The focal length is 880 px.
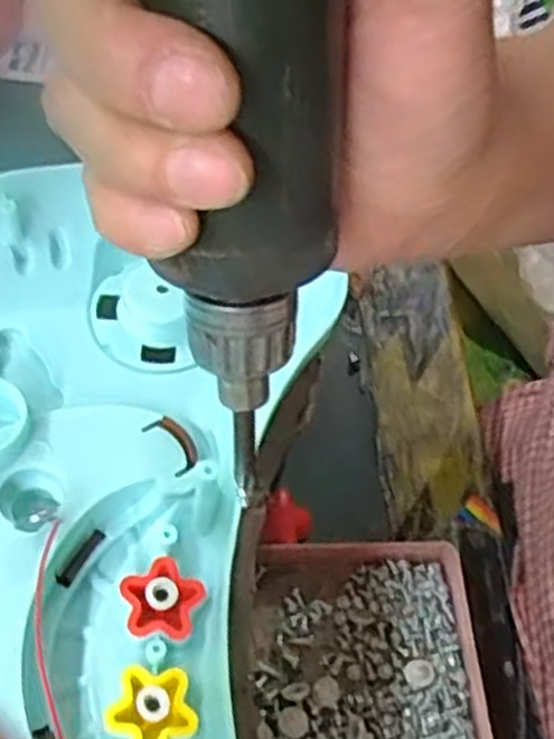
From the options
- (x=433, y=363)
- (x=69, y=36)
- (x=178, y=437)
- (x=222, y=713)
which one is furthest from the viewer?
(x=433, y=363)

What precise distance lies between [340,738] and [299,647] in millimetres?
33

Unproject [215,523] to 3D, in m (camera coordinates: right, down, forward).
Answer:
(-0.020, 0.050, 0.287)

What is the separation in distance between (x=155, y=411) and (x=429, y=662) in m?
0.13

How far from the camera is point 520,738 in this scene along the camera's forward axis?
294 millimetres

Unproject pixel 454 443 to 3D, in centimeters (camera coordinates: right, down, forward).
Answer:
(7.2, 3.0, 36.4)

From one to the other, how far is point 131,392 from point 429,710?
0.481 ft

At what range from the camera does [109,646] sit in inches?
10.67

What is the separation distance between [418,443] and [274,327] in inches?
7.13

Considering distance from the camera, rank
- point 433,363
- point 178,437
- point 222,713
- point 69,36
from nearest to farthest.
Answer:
point 69,36 < point 222,713 < point 178,437 < point 433,363

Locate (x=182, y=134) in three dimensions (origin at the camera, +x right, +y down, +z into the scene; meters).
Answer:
(-0.017, -0.042, 0.157)

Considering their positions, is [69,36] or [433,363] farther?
[433,363]

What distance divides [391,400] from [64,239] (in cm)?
14.8

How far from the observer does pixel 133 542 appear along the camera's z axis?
292 millimetres

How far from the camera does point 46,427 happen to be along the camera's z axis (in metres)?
0.29

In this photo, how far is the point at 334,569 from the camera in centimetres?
32.0

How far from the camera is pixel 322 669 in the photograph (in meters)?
0.30

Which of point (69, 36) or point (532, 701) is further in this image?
point (532, 701)

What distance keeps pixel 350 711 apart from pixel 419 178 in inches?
7.24

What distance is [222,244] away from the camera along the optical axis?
6.92 inches

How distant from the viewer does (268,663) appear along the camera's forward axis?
30.2 centimetres

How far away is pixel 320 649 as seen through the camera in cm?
30.5

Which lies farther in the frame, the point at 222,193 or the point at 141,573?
the point at 141,573
